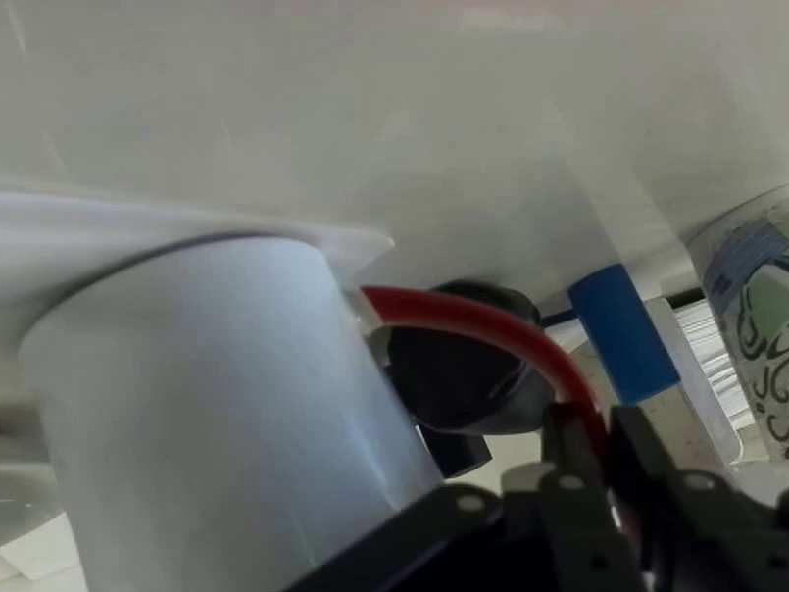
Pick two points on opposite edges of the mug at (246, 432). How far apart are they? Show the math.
Actual size ≈ 7.1 cm
Endpoints: (70, 525), (375, 364)
Apparent size = √((375 - 70)² + (525 - 364)²) = 345 px
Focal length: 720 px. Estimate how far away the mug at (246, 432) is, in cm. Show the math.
Distance from the camera = focal length × actual size / apparent size = 720 × 7.1 / 345 = 14.8 cm
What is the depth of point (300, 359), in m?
0.153
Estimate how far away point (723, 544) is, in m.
0.101
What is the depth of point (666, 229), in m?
0.316
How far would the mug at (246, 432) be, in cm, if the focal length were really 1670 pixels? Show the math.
Distance from the camera = focal length × actual size / apparent size = 1670 × 7.1 / 345 = 34.4 cm
